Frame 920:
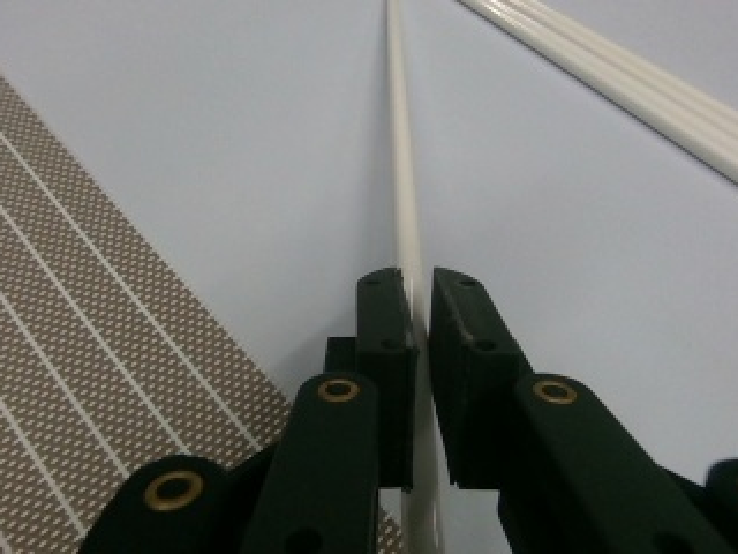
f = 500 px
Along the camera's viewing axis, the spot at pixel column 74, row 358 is 12.6 centimetres out.
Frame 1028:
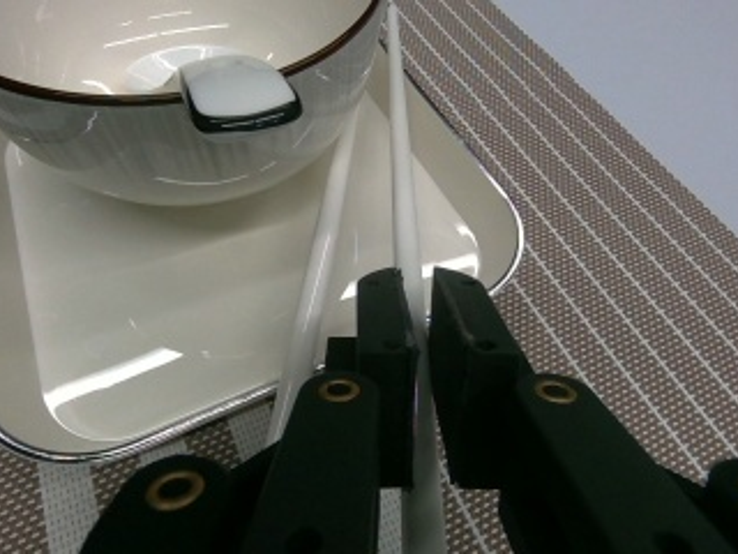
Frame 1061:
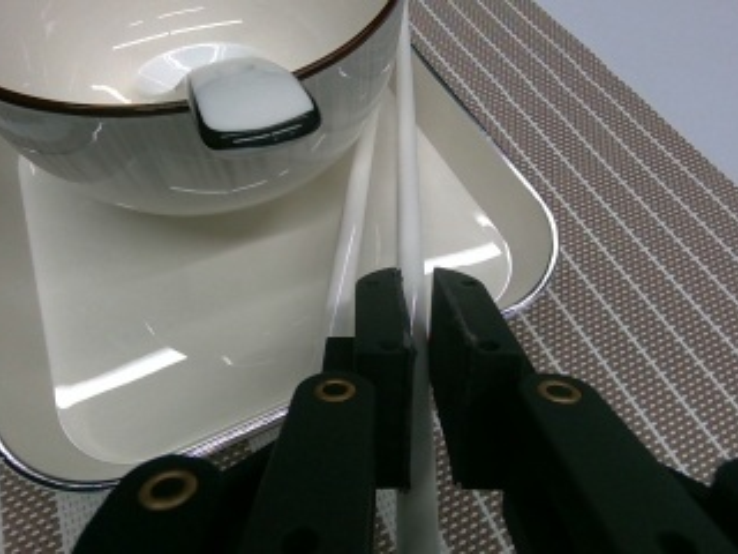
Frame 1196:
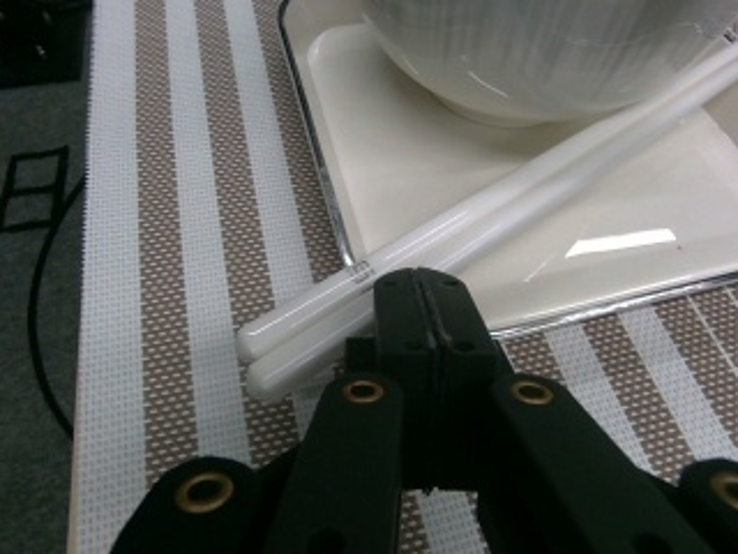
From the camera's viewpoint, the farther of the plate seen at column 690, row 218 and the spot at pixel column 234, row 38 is the spot at pixel column 234, row 38.
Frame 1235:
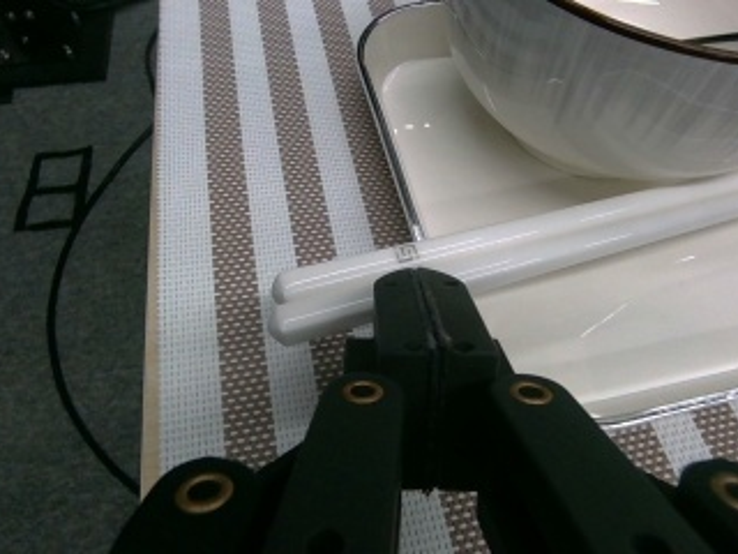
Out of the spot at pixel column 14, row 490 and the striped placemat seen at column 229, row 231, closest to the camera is the striped placemat seen at column 229, row 231.
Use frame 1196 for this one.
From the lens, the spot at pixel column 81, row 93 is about 109.6 centimetres away.
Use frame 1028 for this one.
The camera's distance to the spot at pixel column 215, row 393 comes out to 13.5 centimetres.
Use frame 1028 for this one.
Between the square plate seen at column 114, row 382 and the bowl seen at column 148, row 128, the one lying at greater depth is the square plate.
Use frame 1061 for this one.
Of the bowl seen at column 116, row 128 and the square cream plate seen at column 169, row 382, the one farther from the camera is the square cream plate.
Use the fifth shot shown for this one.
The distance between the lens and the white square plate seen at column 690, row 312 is 13.8 centimetres.
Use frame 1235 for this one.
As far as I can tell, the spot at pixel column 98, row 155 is 101.0 centimetres from the camera.
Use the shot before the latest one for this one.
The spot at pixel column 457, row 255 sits 13.5 centimetres from the camera.
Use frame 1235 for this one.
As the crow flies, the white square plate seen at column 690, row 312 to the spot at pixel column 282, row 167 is 12.7 centimetres.
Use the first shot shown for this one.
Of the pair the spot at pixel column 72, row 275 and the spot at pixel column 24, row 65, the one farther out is the spot at pixel column 24, row 65.
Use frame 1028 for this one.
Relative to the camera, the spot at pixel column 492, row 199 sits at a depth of 16.0 centimetres.
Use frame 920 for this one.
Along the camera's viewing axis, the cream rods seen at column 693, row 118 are 17.5 centimetres out.
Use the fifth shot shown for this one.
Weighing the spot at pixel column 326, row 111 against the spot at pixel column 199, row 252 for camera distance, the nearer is the spot at pixel column 199, row 252.
